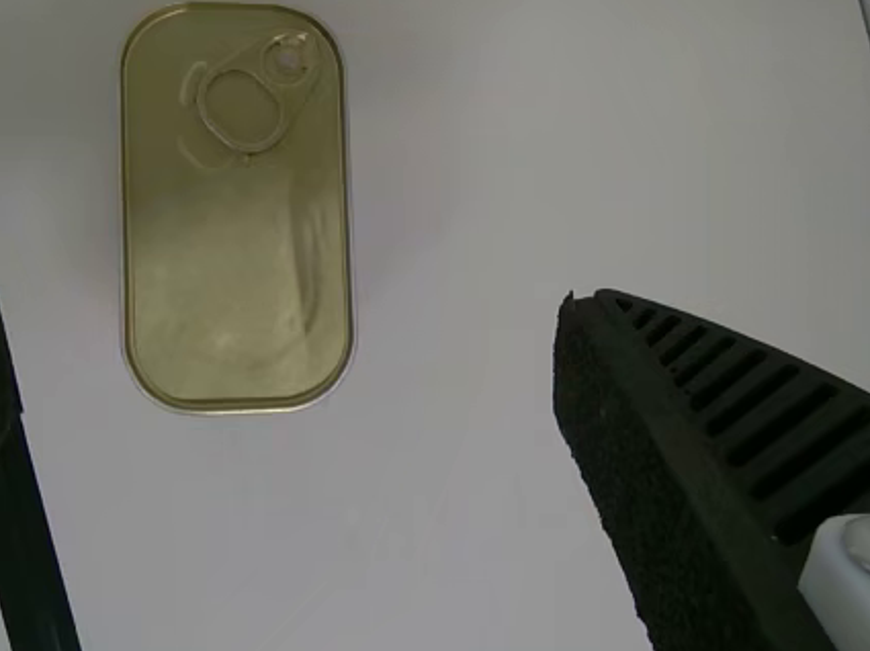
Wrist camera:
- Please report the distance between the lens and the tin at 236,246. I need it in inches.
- Approximately 7.8 in.
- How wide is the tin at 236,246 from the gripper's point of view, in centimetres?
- Approximately 5.5 cm.
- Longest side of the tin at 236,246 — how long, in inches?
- Approximately 3.9 in.
